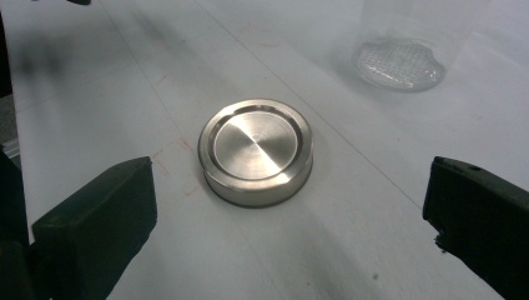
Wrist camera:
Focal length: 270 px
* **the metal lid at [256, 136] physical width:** 68 millimeters
